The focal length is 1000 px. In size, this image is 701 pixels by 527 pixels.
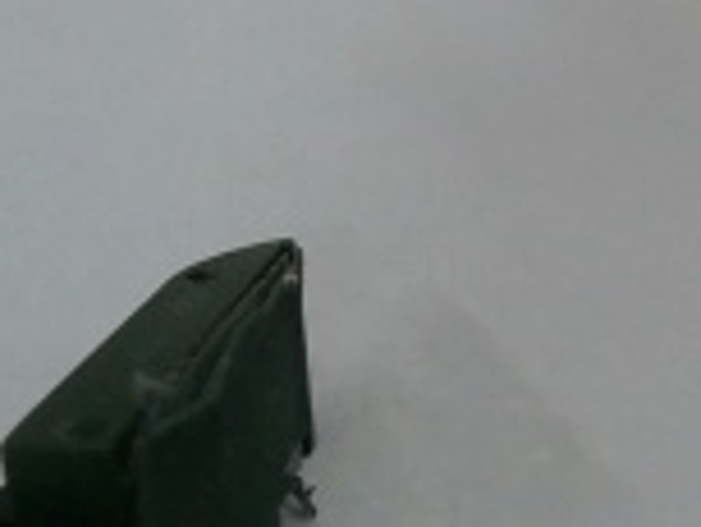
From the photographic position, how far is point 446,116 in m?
0.13

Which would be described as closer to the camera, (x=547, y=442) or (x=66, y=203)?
(x=547, y=442)

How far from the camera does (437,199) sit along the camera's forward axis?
121 mm

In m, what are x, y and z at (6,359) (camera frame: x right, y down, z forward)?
(-0.037, 0.011, 0.122)

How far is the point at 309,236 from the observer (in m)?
0.12

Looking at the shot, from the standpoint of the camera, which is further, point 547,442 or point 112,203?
point 112,203

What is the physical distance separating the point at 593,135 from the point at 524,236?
0.02 meters

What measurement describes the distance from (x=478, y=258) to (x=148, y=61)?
0.05 m

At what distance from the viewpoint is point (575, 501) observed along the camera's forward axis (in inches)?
3.94

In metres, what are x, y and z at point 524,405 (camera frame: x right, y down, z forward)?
(0.019, 0.015, 0.106)

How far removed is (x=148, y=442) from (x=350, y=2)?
0.09 m

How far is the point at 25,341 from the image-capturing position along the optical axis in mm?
123

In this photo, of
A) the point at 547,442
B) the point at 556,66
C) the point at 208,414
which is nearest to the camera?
the point at 208,414

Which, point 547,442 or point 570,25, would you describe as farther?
point 570,25

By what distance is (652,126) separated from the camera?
0.391ft

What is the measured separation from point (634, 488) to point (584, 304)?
0.071 feet

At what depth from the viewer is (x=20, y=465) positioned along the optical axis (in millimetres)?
65

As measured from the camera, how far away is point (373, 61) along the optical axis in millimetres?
132

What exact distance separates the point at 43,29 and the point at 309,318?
60mm

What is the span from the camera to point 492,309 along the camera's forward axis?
112 mm

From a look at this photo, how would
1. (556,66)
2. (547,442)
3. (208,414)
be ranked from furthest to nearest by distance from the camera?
(556,66)
(547,442)
(208,414)

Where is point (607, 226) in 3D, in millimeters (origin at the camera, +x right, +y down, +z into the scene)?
(30, -4, 114)
